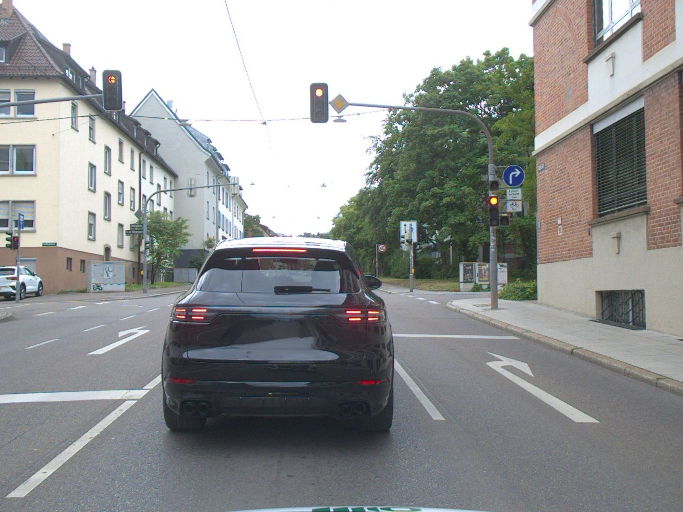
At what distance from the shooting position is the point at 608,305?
15.9m

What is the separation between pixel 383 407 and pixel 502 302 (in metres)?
16.6

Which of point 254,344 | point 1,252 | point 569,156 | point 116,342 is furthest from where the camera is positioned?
point 1,252

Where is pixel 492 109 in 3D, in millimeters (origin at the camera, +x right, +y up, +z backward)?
(9801, 9085, -44763)

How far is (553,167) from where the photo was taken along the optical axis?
18.9 m

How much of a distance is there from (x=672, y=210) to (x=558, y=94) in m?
6.58

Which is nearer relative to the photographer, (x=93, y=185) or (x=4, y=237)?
(x=4, y=237)

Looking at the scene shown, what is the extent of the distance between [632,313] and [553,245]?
453 centimetres

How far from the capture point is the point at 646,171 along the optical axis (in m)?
13.9

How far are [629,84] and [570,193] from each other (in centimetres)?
383

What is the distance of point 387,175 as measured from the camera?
51.3 m

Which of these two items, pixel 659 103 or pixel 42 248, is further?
pixel 42 248

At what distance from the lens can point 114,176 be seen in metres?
46.9

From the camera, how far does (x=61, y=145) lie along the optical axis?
36960 millimetres

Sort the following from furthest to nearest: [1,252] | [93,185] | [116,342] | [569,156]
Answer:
[93,185], [1,252], [569,156], [116,342]

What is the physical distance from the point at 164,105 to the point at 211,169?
7.98 meters

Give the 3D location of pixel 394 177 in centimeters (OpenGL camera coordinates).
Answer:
(396, 563, -5214)

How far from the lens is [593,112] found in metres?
16.1

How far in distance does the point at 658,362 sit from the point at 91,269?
33205 millimetres

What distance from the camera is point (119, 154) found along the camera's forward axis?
162ft

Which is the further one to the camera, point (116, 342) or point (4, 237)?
point (4, 237)

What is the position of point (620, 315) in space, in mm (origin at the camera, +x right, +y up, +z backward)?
(6114, -1249, -15200)

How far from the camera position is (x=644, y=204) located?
14.2 m
